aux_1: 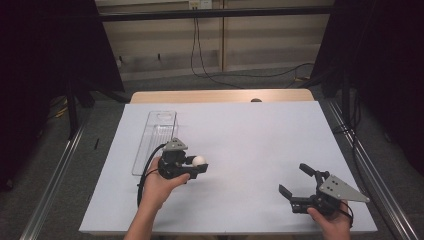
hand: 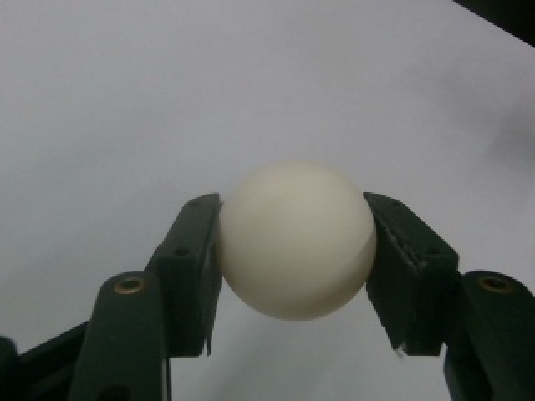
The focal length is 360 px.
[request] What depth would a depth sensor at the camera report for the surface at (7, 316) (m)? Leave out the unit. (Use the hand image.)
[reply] 0.14
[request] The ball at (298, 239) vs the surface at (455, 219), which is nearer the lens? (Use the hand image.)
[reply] ball at (298, 239)
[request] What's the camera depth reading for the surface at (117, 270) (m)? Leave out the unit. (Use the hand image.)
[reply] 0.17
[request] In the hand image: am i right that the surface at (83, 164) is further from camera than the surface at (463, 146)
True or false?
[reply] false
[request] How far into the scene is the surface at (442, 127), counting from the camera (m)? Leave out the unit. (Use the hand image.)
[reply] 0.29
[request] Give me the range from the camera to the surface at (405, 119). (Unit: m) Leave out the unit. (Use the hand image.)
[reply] 0.29
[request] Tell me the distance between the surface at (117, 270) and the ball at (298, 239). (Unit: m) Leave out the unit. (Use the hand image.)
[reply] 0.13
